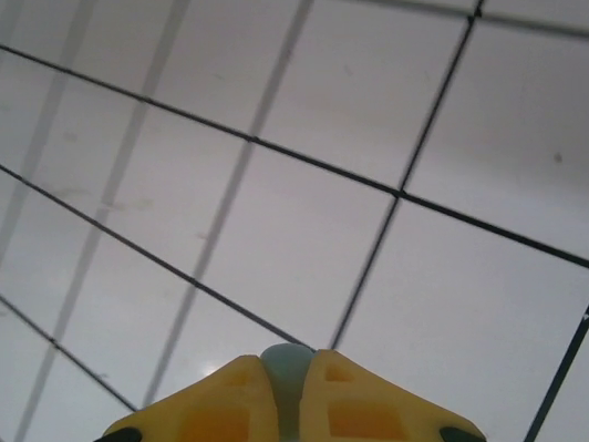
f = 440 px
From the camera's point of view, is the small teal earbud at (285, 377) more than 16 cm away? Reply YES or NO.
NO
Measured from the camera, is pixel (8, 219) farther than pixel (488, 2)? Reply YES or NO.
YES
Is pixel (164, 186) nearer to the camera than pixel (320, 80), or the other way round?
pixel (320, 80)
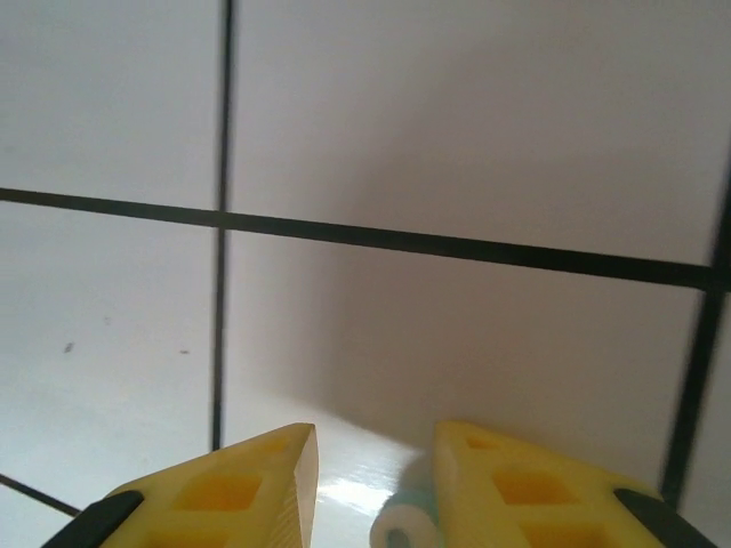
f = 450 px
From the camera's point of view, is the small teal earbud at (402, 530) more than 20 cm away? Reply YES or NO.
NO
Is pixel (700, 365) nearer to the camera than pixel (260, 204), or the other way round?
pixel (700, 365)
